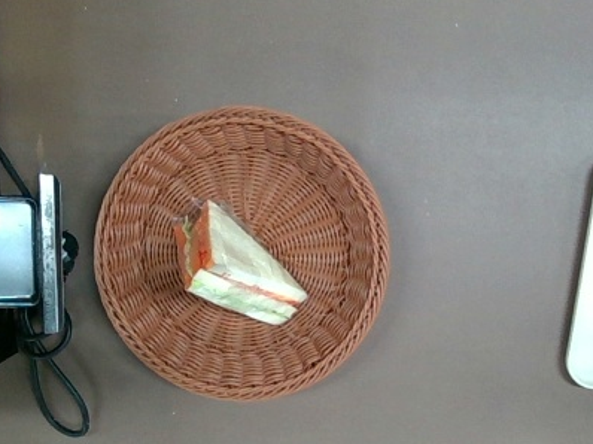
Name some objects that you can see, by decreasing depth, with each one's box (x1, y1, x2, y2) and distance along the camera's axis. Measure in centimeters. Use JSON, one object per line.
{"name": "round brown wicker basket", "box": [95, 107, 389, 401], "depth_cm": 60.0}
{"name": "wrapped sandwich", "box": [174, 200, 307, 325], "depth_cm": 49.8}

